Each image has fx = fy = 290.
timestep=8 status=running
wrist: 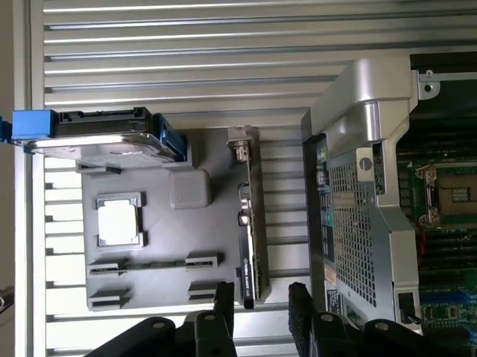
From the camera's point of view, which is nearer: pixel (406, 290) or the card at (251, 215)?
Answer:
pixel (406, 290)
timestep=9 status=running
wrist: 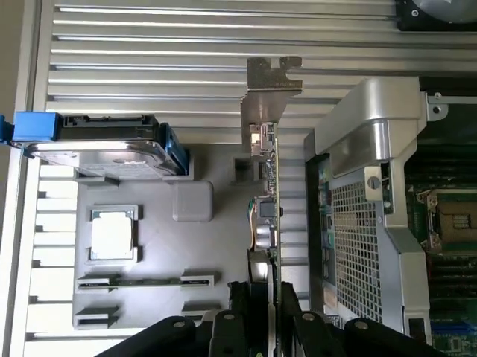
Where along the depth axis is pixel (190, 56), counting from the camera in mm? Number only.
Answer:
379
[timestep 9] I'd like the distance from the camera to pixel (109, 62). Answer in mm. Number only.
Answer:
374
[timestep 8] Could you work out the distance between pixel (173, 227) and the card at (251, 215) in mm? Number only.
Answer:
119
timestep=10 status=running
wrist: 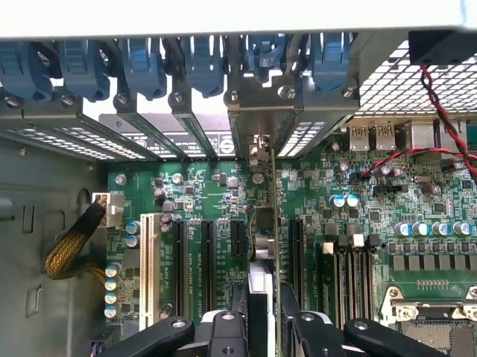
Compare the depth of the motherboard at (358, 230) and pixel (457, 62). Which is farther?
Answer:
motherboard at (358, 230)
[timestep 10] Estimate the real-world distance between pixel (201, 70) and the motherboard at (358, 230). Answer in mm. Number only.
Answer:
163
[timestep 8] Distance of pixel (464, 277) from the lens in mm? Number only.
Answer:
335
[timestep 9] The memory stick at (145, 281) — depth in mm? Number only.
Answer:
324
